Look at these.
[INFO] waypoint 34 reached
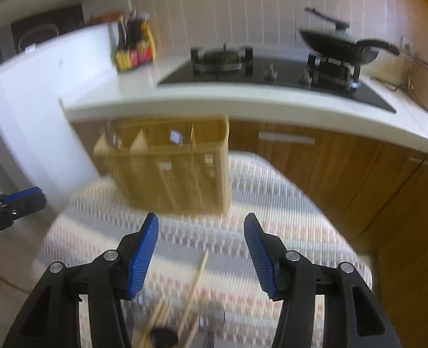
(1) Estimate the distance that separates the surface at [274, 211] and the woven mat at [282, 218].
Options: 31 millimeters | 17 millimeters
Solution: 17 millimeters
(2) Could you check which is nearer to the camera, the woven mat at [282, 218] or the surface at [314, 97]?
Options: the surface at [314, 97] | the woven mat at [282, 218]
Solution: the woven mat at [282, 218]
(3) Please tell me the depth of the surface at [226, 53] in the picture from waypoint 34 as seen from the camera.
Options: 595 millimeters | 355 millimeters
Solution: 595 millimeters
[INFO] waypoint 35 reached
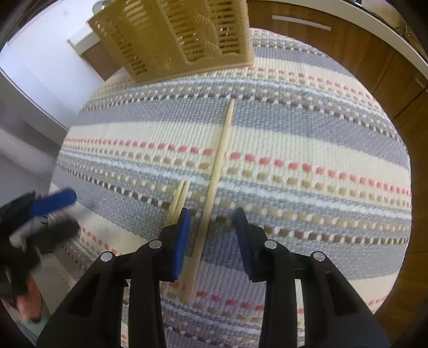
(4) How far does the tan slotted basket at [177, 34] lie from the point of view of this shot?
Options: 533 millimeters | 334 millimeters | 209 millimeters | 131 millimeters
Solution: 131 millimeters
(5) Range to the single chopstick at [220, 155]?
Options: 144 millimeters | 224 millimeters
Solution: 144 millimeters
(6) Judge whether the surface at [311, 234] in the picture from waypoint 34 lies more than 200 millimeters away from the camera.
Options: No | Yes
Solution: Yes
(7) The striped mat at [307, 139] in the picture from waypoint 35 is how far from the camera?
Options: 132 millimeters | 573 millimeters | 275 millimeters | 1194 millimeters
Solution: 132 millimeters
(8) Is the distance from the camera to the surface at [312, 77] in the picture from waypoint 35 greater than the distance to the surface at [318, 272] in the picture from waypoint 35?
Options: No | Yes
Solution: Yes
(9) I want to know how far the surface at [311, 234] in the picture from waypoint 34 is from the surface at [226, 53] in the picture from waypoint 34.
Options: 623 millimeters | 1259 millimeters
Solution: 623 millimeters
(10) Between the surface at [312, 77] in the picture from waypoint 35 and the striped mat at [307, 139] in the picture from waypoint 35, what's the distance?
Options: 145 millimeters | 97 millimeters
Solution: 97 millimeters
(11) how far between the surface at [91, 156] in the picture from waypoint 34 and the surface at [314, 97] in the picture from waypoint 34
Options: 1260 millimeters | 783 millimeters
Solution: 783 millimeters
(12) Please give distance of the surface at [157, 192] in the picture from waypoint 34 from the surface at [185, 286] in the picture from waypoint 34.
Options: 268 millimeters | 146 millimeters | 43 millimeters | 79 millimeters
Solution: 146 millimeters
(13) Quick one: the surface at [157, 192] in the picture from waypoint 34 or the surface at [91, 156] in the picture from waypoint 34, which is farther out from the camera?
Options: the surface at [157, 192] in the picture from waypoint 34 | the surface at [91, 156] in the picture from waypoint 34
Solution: the surface at [91, 156] in the picture from waypoint 34
